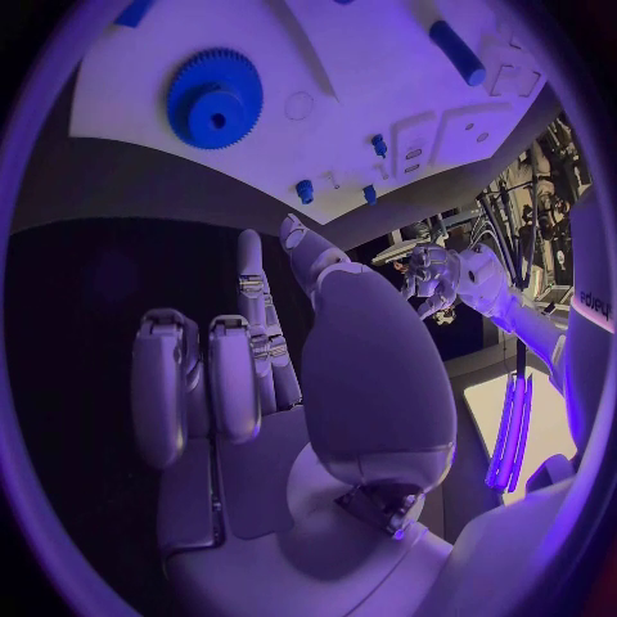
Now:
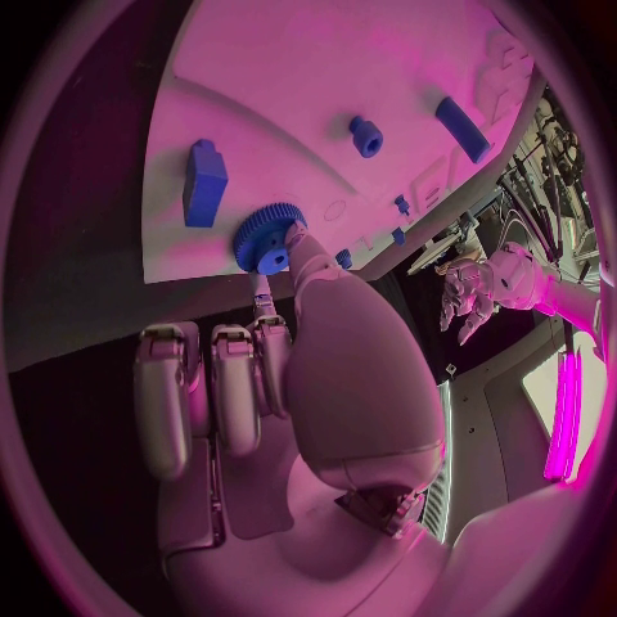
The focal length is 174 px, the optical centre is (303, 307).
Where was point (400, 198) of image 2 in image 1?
[378, 138]
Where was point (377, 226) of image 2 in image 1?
[348, 163]
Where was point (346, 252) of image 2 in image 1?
[308, 183]
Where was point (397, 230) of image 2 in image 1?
[370, 188]
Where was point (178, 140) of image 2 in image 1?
out of view
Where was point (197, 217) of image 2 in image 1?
moved
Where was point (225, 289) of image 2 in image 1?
[159, 178]
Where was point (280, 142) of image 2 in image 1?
out of view
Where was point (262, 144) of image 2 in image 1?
out of view
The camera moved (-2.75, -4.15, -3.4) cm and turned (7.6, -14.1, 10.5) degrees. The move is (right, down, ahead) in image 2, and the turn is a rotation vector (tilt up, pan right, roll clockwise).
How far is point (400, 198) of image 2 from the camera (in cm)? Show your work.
Match in image 1: (378, 138)
Lens distortion: too large to triangulate
Depth by eye ≈ 17.8 cm
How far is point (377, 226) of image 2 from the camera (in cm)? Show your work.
Match in image 1: (348, 163)
Lens distortion: too large to triangulate
Depth by eye ≈ 23.3 cm
